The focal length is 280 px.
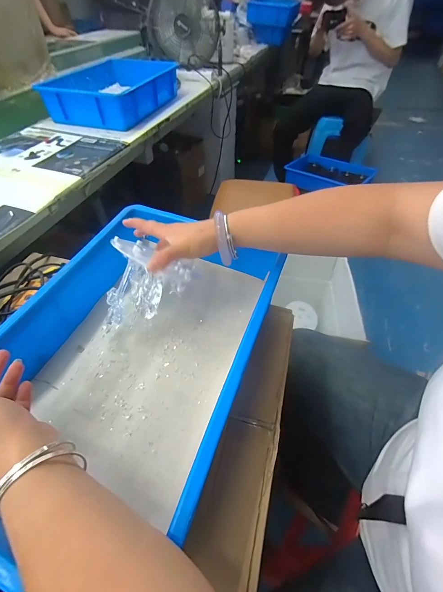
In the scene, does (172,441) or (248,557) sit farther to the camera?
(172,441)

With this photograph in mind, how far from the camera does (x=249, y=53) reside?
1.422m

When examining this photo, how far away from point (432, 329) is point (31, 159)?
1.422 m

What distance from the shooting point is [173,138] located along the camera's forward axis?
1580mm

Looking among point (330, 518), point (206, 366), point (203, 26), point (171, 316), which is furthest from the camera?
point (203, 26)

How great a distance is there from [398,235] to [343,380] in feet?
0.974

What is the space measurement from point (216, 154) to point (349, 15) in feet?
2.699

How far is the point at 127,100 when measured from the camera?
2.301 ft

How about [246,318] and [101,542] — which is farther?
[246,318]

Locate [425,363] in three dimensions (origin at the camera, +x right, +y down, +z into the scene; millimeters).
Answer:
(780, 257, 1080)

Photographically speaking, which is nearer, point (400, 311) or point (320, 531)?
point (320, 531)

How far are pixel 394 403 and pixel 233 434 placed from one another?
27.4cm

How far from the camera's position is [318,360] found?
533 mm

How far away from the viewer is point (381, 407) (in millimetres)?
445

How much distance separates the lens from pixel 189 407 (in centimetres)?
35.3

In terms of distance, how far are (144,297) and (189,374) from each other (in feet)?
0.389

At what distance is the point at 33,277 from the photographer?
16.94 inches

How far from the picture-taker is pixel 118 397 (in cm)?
36.0

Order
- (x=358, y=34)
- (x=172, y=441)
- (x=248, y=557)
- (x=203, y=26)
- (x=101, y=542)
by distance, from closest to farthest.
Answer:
(x=101, y=542)
(x=248, y=557)
(x=172, y=441)
(x=203, y=26)
(x=358, y=34)

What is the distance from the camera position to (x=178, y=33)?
1004mm

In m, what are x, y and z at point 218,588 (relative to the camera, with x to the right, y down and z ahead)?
(-0.003, 0.244, 0.241)

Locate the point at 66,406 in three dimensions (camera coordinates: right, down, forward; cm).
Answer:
(-18.9, 13.4, 34.5)

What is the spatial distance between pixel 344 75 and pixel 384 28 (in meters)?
0.232
